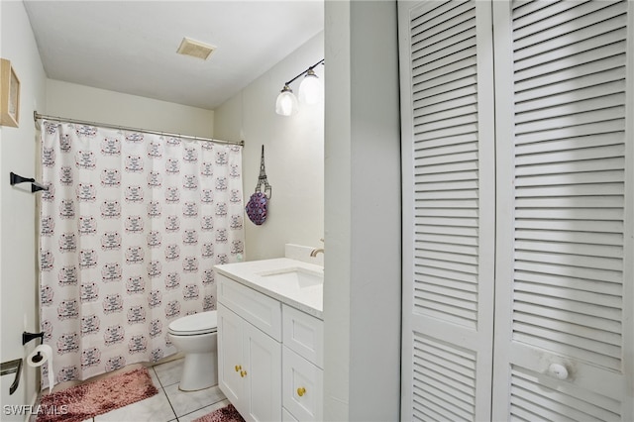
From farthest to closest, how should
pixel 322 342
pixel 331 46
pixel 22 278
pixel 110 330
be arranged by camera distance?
pixel 110 330, pixel 22 278, pixel 322 342, pixel 331 46

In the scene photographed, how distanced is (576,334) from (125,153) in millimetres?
2712

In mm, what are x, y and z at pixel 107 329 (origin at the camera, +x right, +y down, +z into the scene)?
(-1537, 868, 2262)

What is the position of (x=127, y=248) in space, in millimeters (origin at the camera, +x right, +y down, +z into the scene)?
(-1443, 283, 2346)

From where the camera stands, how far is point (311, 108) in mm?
2109

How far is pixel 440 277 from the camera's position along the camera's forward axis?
89cm

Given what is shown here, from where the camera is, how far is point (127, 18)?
1853 mm

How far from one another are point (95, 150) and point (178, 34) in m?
1.03

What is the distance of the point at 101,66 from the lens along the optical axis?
246 cm

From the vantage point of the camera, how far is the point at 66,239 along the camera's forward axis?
2131 mm

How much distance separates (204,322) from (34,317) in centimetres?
103

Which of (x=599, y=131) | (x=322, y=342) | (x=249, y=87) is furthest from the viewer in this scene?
(x=249, y=87)

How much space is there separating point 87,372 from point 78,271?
715 millimetres

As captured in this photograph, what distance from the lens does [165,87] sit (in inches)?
113

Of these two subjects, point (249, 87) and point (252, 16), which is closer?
point (252, 16)

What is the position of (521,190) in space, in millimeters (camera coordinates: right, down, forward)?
(494, -49, 745)

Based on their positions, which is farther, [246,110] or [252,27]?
[246,110]

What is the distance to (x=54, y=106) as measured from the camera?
2.70 m

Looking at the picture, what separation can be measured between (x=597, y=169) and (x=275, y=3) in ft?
5.68

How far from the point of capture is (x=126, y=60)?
2369mm

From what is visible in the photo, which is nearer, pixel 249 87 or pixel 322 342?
pixel 322 342

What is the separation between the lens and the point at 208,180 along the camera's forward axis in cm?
271

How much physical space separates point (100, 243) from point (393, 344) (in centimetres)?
222
